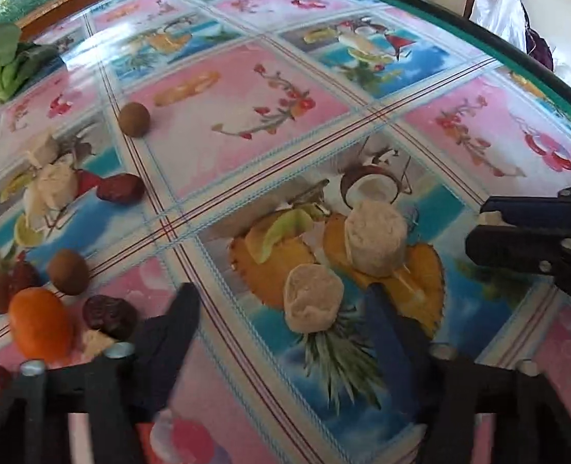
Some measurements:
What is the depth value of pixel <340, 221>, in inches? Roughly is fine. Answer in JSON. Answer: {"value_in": 6}
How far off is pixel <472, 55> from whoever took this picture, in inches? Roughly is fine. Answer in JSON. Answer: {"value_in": 9}
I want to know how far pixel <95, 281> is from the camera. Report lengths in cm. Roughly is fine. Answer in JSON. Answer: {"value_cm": 14}
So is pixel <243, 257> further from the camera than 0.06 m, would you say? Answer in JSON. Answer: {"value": true}
